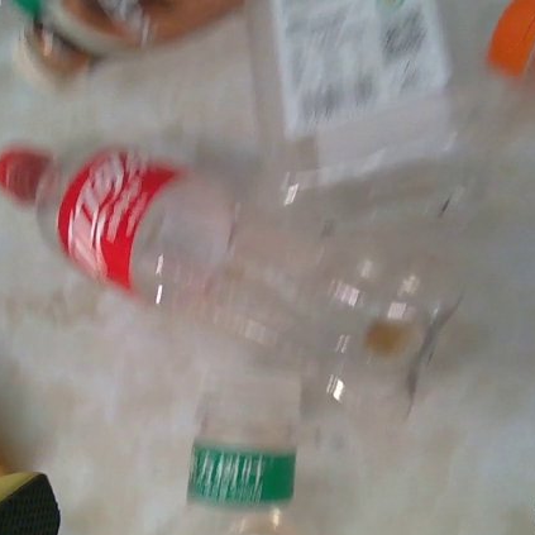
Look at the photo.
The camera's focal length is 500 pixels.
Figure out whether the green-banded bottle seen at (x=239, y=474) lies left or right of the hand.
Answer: Aligning the TCP with the green-banded bottle seen at (x=239, y=474) requires a shift to the left.
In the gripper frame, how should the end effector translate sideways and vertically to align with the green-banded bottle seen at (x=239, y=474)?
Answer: To line the gripper up with the green-banded bottle seen at (x=239, y=474) in its own frame, it should move 0.8 in left and 2.1 in down.
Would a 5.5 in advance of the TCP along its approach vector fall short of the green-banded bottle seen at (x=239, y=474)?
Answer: nope
